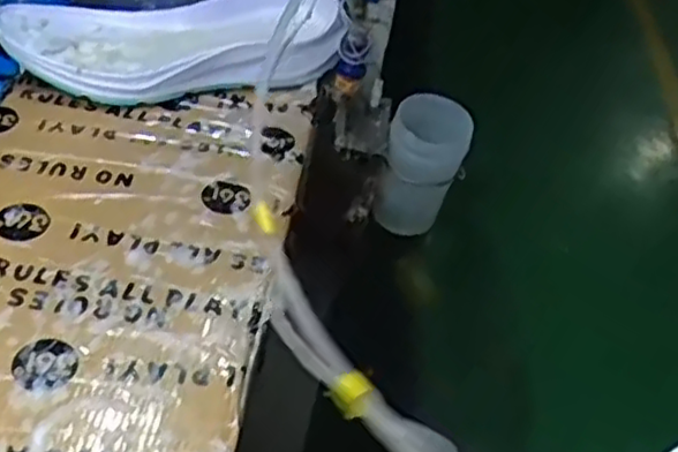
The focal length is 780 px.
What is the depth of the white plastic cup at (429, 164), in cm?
76.7
